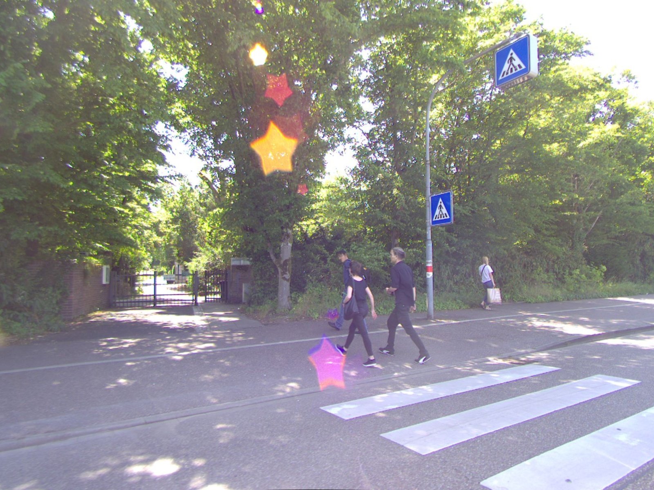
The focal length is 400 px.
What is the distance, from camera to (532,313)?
11.1 meters

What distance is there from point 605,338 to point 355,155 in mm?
6454

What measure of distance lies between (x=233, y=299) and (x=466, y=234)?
31.8ft

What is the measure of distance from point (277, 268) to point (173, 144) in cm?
424

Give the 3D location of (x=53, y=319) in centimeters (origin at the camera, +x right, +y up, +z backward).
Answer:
(-616, -161, -888)

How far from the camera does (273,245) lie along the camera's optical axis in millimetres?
11585

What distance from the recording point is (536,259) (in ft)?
59.1

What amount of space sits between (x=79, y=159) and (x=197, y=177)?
31.2m

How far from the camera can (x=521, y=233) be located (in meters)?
18.0

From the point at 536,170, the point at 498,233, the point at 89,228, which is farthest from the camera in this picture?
the point at 536,170

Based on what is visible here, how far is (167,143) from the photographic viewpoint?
28.4 ft

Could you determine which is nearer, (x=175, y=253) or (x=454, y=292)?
(x=454, y=292)

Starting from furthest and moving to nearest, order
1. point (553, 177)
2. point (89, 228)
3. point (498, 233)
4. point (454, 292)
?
point (553, 177) > point (498, 233) > point (454, 292) > point (89, 228)

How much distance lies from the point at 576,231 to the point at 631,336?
50.5 feet

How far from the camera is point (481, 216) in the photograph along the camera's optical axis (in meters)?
16.5

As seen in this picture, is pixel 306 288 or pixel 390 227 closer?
pixel 306 288

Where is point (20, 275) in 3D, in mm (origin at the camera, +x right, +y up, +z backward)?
(-7056, -682, -9073)

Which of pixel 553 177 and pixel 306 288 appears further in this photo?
pixel 553 177

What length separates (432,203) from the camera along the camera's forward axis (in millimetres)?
10542

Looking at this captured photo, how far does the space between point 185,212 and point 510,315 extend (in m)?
29.7

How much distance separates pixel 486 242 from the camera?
15.6 meters

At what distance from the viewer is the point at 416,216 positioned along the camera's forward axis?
13260 mm

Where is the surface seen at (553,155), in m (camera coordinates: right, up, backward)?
(8.65, 3.29, -15.66)
